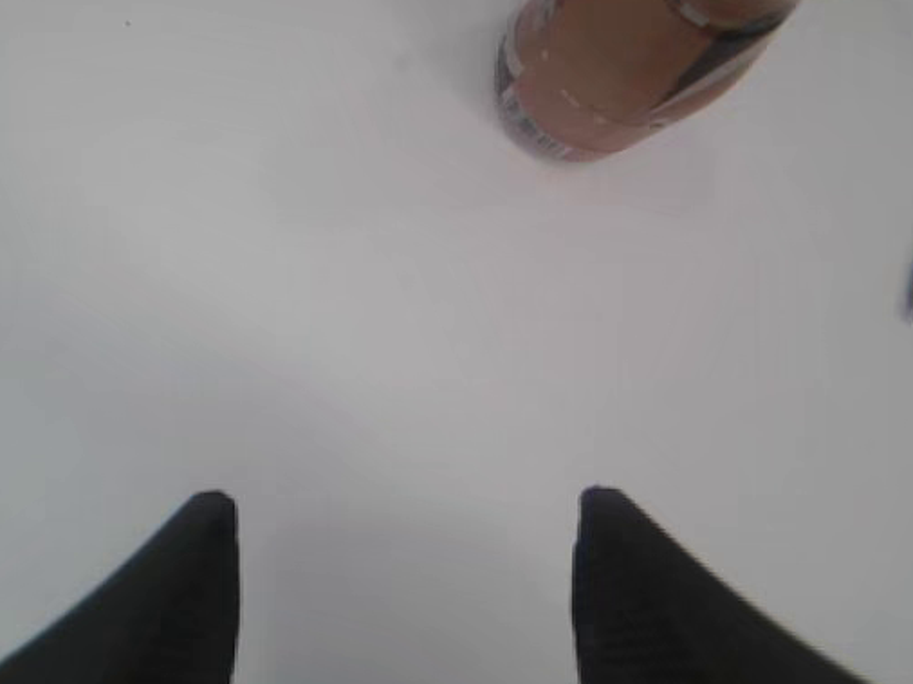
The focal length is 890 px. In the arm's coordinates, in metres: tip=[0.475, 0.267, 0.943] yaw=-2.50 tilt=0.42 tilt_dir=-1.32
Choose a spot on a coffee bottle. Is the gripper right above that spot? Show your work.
Coffee bottle: pixel (645, 46)
Spot straight below the gripper: (310, 429)
Error right in the image ≈ 0.071 m
Error up in the image ≈ 0.100 m
Image right, in the arm's axes = (cos(yaw), sin(yaw)) = (cos(-2.50), sin(-2.50)) = (-0.801, -0.598)
Image up, in the arm's axes = (-sin(yaw), cos(yaw)) = (0.598, -0.801)
Move = error right × image right + error up × image up = 0.071 × (-0.801, -0.598) + 0.100 × (0.598, -0.801) = (0.003, -0.123) m
New position = tip + move = (0.475, 0.267) + (0.003, -0.123) = (0.478, 0.144) m
Distance to move = √(0.003² + (-0.123)²) = 0.123 m
Lined up (within 0.02 m)? 0.123 ≥ 0.02, so no
